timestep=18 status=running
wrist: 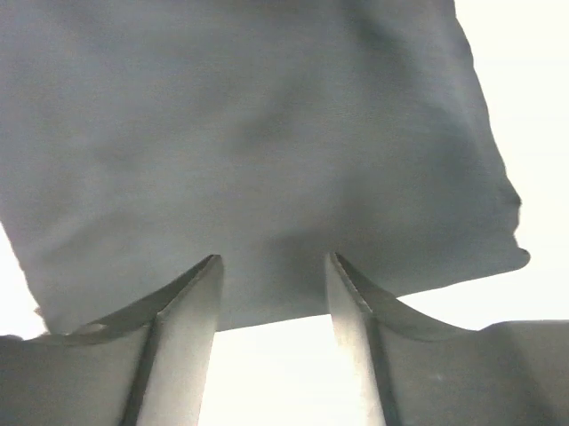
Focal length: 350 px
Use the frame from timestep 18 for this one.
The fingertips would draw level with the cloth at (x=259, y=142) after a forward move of 8.7 centimetres.
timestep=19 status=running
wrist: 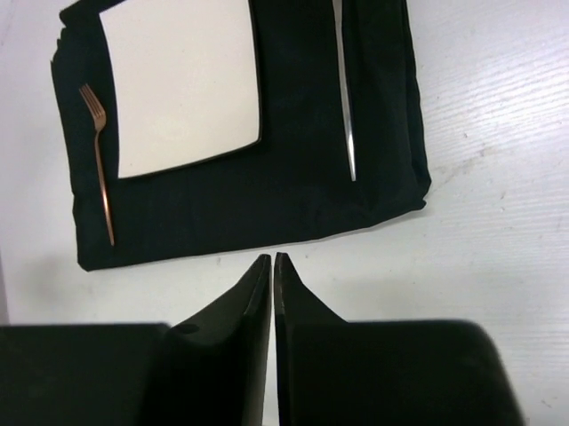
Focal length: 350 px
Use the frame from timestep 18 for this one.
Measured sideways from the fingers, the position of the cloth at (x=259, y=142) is 1.0 centimetres left.
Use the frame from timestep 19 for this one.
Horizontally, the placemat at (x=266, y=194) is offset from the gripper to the left.
